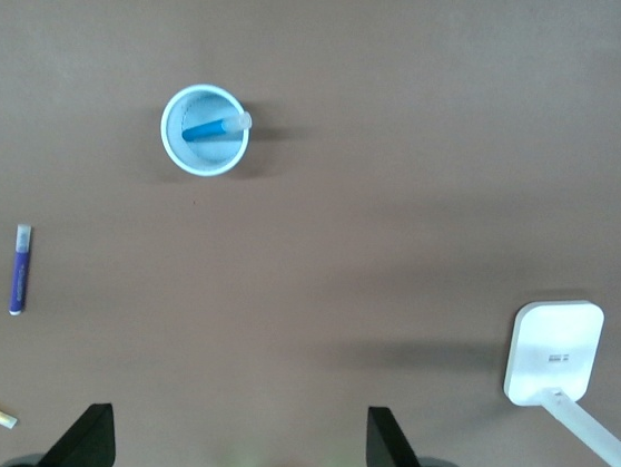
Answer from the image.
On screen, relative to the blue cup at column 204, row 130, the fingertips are lower.
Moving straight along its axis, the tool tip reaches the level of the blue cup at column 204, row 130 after 364mm.
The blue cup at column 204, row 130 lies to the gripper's left.
